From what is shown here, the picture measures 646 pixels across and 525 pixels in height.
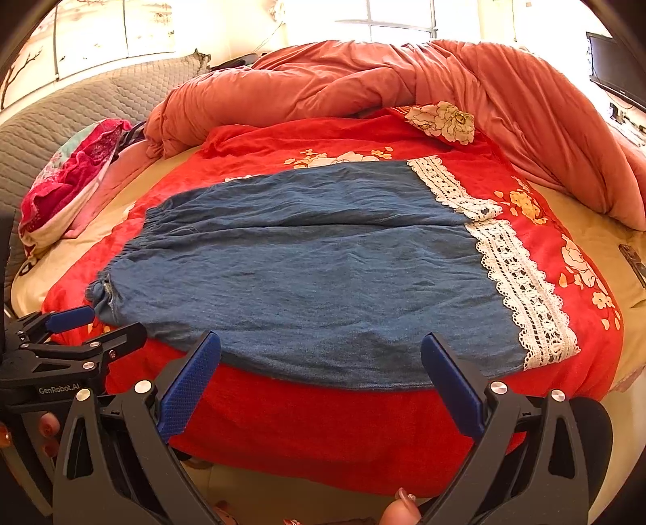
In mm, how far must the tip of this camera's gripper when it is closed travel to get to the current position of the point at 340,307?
52

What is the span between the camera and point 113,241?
1.035ft

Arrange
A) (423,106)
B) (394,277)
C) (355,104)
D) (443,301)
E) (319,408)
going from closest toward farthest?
(319,408) → (443,301) → (394,277) → (423,106) → (355,104)

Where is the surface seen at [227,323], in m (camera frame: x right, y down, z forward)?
(-0.070, 0.043, 0.174)

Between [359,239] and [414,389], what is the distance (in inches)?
5.99

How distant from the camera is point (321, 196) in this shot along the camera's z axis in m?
0.337

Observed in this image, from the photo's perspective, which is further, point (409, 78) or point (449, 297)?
point (409, 78)

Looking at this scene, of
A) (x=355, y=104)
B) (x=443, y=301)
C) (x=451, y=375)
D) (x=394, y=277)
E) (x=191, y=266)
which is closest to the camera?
(x=451, y=375)

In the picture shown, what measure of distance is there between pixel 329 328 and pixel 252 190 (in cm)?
28.0

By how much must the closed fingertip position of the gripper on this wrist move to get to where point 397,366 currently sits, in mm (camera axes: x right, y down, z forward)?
(47, 27, 13)

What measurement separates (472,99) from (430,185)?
0.358 meters

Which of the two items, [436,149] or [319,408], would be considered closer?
[319,408]

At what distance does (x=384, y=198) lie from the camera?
318mm

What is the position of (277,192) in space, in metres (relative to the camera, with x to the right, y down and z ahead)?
(-0.063, -0.108, 0.348)

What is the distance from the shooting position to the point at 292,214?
0.278m

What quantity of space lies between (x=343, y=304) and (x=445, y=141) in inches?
17.83

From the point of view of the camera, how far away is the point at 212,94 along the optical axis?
0.566 m

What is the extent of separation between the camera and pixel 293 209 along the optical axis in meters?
0.283

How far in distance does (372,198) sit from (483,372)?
0.831 feet

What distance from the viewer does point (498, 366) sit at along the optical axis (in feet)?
0.412

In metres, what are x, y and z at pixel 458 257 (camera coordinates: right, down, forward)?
(0.136, -0.008, 0.217)

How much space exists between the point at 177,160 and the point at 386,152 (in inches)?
26.11

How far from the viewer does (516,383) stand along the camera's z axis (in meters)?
0.122

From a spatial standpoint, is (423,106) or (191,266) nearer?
(191,266)

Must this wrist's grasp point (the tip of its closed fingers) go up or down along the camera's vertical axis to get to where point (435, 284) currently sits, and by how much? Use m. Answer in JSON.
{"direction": "up", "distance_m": 0.022}

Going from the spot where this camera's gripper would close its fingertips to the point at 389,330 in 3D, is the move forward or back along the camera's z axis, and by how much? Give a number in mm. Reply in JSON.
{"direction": "forward", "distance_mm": 30}

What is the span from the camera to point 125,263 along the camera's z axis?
229 millimetres
